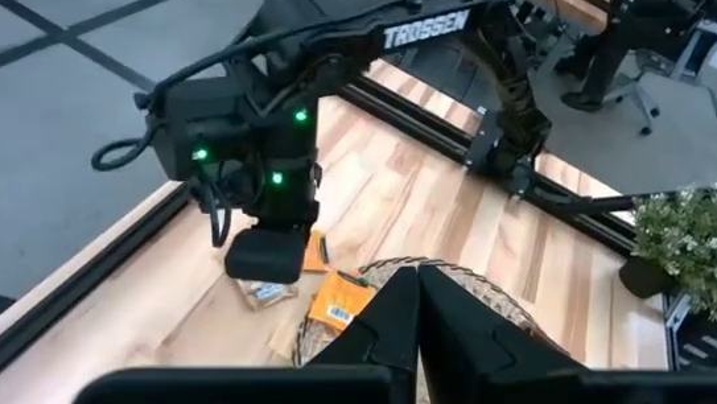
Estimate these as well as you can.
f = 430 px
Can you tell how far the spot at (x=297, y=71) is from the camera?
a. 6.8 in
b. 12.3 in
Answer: b
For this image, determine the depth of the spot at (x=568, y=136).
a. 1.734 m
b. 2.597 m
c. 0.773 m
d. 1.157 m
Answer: b
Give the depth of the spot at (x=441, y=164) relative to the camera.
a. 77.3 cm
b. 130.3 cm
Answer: a
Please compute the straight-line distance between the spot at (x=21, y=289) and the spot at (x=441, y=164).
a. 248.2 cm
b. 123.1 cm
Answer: b
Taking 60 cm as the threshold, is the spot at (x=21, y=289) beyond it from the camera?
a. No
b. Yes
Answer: b
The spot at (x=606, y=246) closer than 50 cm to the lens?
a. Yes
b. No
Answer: b
